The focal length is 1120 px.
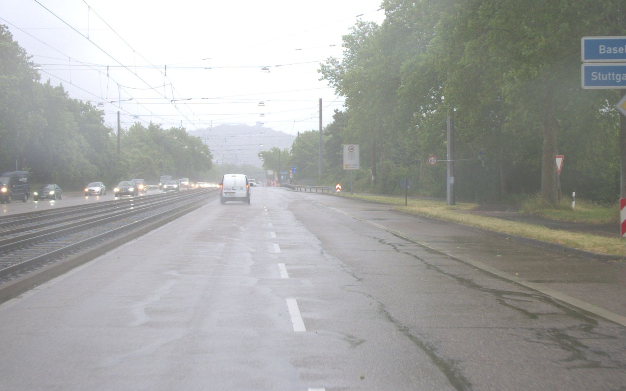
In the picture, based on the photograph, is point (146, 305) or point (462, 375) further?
point (146, 305)

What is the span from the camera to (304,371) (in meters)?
8.93

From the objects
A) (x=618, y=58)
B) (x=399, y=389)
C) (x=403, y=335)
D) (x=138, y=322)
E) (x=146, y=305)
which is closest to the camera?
(x=399, y=389)

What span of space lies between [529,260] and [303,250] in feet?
17.4

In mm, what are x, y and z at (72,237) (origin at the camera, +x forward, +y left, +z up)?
(31206, 6667, -1276)

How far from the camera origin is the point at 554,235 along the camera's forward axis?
26.5 metres

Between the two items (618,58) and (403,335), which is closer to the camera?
(403,335)

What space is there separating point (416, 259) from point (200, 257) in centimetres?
412

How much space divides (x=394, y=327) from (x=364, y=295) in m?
3.06

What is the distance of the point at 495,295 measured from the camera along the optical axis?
48.9 ft

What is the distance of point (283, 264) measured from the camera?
65.9ft

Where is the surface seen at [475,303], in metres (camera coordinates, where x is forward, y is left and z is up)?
(13.63, -2.01, -1.36)

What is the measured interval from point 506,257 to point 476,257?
23.4 inches

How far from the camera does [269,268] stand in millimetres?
19110

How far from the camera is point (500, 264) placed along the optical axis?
20.3m

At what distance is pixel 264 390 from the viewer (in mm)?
8167

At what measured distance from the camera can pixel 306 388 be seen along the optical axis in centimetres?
825

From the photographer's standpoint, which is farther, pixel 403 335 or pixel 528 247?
pixel 528 247

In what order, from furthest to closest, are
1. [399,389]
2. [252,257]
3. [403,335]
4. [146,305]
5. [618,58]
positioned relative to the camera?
[618,58] → [252,257] → [146,305] → [403,335] → [399,389]

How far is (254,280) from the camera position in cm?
1683

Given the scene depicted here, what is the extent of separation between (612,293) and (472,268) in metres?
3.99

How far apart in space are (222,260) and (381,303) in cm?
716

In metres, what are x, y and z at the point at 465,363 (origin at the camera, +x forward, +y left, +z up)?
(9.55, -1.32, -1.46)
